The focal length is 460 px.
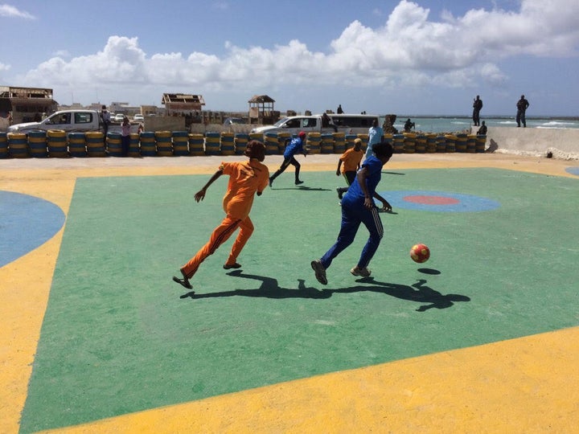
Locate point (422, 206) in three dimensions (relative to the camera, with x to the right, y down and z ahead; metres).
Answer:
(3.10, -0.25, 10.76)

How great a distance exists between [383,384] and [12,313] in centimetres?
379

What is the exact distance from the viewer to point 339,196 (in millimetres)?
10281

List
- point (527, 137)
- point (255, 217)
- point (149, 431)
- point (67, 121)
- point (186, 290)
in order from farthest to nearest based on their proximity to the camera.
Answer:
point (527, 137) > point (67, 121) > point (255, 217) > point (186, 290) > point (149, 431)

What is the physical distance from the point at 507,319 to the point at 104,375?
3922 mm

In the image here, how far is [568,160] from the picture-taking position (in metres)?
23.1

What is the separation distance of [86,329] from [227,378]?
65.4 inches

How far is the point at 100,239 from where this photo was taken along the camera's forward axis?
7492 mm

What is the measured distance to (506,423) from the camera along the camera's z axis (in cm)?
320

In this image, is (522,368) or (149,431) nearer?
(149,431)

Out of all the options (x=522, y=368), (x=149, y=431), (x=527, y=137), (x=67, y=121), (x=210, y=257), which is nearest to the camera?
(x=149, y=431)

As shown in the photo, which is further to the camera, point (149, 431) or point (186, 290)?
point (186, 290)

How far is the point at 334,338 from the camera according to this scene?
434 cm

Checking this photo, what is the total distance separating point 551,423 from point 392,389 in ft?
3.57

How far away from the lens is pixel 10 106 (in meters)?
54.0

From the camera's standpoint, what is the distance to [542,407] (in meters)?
3.38

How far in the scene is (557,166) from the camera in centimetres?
2011

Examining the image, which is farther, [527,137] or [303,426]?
[527,137]

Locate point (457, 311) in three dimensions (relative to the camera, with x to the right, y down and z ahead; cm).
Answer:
(181, 102, 500)

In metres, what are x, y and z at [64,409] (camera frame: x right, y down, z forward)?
(-1.59, 1.36, 3.26)

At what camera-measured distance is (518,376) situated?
149 inches

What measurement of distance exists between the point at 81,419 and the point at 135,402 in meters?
0.36

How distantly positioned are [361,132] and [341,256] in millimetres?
20777
